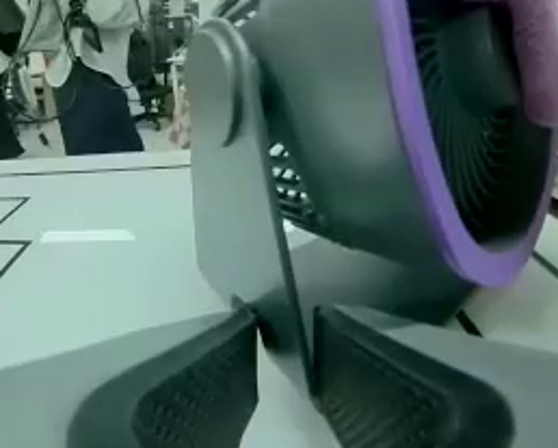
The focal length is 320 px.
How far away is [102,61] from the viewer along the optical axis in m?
0.93

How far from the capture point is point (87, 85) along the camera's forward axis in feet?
3.16

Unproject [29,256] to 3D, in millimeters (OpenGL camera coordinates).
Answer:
(-172, -30, -201)

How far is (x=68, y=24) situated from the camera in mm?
813

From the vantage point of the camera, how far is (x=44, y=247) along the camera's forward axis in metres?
0.21

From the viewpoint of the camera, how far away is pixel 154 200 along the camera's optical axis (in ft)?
0.88

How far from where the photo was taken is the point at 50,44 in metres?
0.84

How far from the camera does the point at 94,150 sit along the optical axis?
1107 millimetres

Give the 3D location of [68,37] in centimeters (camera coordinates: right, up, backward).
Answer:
(-69.7, 56.9, -83.6)

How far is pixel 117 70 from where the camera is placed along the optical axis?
3.274ft

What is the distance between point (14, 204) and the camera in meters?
0.26
